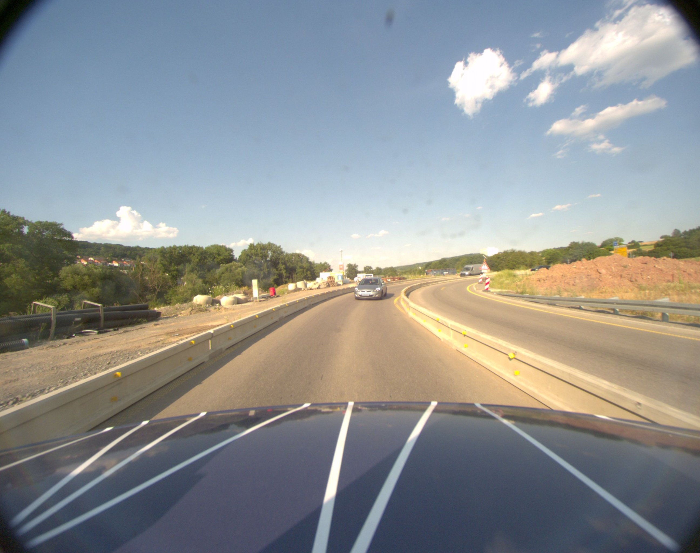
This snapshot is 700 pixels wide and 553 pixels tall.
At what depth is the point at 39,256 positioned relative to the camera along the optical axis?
246 ft

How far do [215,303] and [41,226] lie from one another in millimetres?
97589

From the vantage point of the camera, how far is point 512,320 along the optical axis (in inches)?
345

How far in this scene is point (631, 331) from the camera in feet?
22.6

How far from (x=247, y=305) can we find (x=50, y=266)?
98431mm

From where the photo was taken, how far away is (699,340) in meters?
5.69

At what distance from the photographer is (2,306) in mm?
62224

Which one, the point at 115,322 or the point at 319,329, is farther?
the point at 115,322

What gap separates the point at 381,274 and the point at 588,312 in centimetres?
6372

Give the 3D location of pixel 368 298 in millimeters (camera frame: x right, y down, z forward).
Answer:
(1141, 1274, 16234)

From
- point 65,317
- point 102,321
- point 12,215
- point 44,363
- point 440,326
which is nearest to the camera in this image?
point 440,326

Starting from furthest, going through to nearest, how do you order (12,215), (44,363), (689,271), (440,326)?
(12,215) → (689,271) → (44,363) → (440,326)

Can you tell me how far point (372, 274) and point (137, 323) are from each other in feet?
183

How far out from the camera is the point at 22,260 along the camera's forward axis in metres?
64.3

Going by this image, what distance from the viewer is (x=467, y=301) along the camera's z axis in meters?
15.0

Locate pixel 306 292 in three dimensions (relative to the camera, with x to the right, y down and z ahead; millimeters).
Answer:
(-5351, 1578, 29036)

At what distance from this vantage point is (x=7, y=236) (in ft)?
217

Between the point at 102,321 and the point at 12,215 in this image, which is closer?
the point at 102,321

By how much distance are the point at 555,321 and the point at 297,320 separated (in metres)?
9.10

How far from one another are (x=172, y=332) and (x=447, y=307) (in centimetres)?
1267

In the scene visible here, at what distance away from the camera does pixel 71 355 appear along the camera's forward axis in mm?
7492

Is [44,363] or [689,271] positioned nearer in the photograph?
[44,363]

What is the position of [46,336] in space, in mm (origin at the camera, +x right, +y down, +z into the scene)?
(-12061, 2246, 9715)
